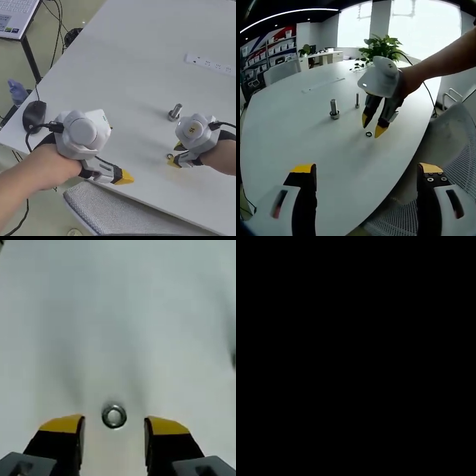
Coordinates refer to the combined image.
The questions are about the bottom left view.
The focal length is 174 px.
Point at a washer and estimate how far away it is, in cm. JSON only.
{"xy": [114, 416], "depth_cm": 12.4}
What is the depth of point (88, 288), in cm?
16.2
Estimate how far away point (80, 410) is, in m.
0.13
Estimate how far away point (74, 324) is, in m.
0.15
